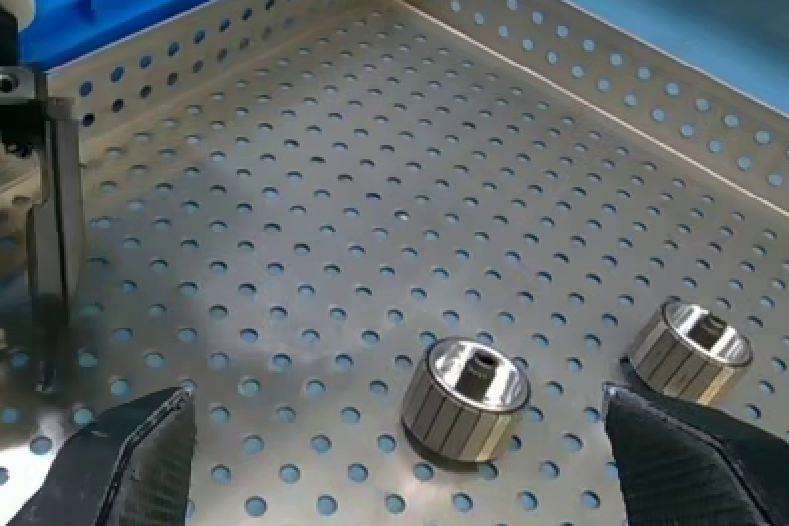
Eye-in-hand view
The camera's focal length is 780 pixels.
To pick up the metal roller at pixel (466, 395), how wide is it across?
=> Something like 3.4 cm.
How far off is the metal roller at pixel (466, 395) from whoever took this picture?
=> That's 23.4 cm.
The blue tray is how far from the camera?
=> Around 29.4 cm.
